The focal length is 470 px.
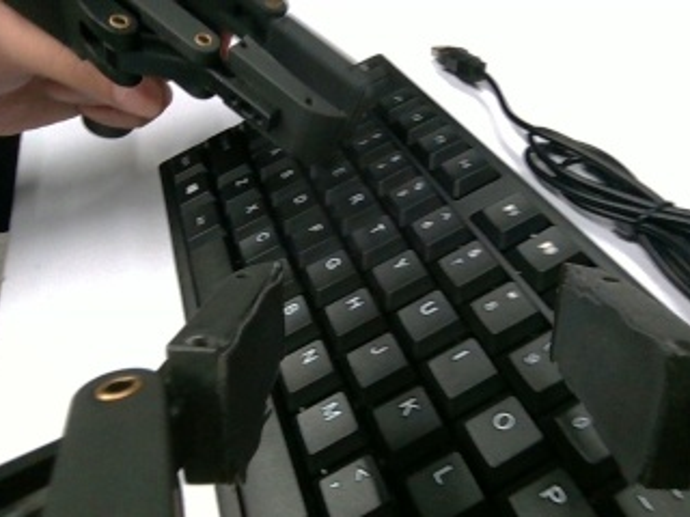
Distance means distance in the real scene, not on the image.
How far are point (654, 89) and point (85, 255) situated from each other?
0.898ft

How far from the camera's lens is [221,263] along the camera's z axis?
0.178 metres

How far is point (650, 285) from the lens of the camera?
0.143 metres

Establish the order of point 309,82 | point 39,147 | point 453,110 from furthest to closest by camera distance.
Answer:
point 39,147 > point 453,110 > point 309,82

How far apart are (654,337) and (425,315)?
7.4 cm

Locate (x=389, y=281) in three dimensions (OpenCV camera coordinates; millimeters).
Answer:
(14, 7, 147)

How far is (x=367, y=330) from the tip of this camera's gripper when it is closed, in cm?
3.4

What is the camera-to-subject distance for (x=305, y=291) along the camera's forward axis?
0.161 meters

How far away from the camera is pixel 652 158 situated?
0.174m

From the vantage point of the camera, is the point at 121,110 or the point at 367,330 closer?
the point at 367,330

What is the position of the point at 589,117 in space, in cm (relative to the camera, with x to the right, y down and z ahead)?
(10.7, -6.2, 19.8)

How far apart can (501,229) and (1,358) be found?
209 mm

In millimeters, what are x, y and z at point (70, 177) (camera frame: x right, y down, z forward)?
(-161, -48, 285)

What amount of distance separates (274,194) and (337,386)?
0.091 m

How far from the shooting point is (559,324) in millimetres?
90

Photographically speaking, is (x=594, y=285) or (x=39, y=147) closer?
(x=594, y=285)

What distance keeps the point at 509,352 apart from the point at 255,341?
0.074m

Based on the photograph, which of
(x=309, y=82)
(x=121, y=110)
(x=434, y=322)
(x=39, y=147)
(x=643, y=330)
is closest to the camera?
(x=643, y=330)

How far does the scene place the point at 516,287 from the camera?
0.131 meters

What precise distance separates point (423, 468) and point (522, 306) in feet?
0.166

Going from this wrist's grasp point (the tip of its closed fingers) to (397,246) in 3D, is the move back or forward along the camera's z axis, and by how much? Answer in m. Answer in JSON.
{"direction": "forward", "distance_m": 0.046}

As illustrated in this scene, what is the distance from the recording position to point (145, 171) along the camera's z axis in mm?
265

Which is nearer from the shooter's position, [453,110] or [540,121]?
[540,121]

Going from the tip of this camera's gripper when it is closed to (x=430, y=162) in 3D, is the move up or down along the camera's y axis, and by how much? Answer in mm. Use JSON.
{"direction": "up", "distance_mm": 43}

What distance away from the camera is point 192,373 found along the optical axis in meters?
0.067

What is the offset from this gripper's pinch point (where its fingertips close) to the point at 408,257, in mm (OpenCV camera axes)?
(5, -7, 39)

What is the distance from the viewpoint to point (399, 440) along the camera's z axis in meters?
0.116
